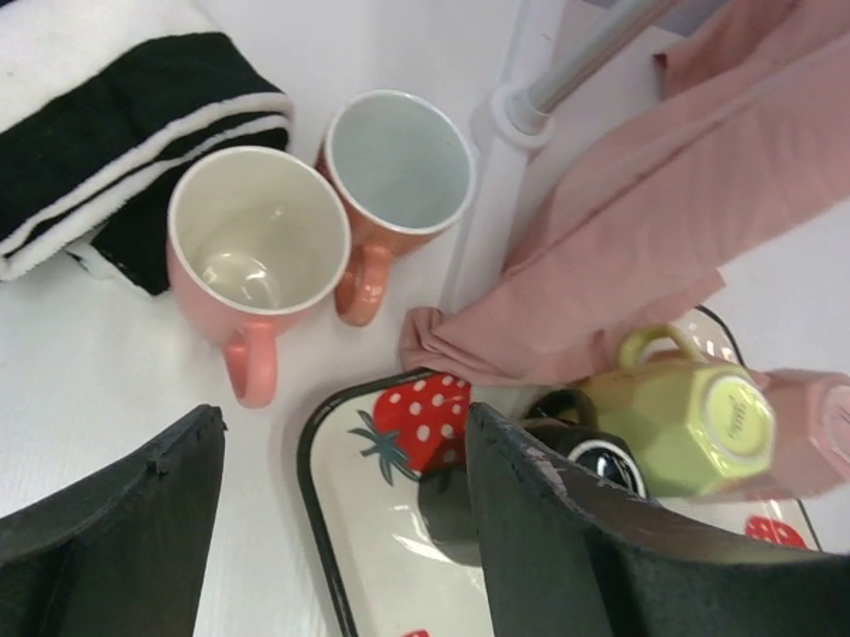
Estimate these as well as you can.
Which way, right or left, is the wrong direction to pan the camera to centre the yellow-green cup?
Answer: left
With the camera turning rightward, would whatever is at the centre of the current view leave the shot earlier or later than the yellow-green cup?
Answer: earlier
